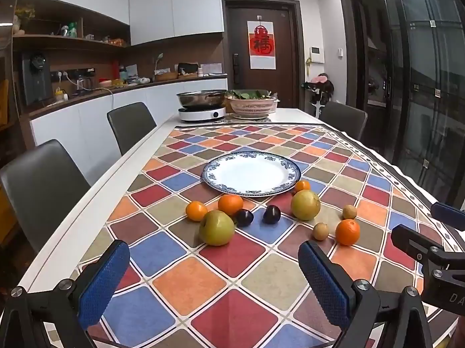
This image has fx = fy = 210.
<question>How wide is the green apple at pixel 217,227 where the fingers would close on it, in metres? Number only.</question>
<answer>0.047</answer>
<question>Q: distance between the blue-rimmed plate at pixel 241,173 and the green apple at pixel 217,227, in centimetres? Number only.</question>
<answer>23.3</answer>
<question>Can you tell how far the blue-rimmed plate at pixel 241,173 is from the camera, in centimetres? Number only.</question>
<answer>47.1</answer>
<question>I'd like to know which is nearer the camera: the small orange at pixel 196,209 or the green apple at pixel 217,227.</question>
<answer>green apple</answer>
